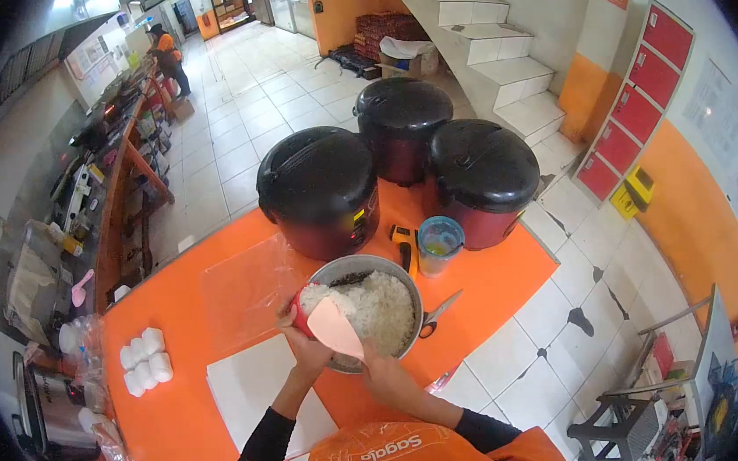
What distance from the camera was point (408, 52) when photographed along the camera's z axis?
7.276 ft

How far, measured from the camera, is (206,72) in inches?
123.88

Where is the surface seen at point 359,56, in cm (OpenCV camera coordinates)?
(-10.9, -194.6, 255.9)

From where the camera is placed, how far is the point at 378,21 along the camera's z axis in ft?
7.475

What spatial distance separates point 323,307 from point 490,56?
204.2 centimetres

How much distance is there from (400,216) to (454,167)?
9.34 inches

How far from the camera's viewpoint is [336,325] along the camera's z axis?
38.7 centimetres

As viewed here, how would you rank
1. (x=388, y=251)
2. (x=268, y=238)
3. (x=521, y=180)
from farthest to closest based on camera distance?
(x=268, y=238), (x=388, y=251), (x=521, y=180)

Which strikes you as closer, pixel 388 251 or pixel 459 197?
pixel 459 197

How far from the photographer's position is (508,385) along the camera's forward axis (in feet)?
3.746

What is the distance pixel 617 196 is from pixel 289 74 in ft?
11.766

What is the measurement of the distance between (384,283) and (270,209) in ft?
0.933

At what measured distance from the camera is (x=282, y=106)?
2.454 metres

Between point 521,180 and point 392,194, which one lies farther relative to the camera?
point 392,194

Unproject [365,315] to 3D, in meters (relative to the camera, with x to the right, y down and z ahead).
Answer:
(-0.008, 0.177, 0.545)

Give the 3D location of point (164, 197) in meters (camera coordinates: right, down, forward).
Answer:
(-1.826, -0.303, 1.881)

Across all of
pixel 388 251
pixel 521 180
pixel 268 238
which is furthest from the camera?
pixel 268 238

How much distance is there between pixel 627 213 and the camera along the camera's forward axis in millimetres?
1472

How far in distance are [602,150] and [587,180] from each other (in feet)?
0.955

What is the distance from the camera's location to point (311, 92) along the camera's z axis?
2509 mm

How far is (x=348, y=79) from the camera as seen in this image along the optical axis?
2.610 metres

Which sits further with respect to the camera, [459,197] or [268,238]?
[268,238]

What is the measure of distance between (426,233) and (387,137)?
0.273m
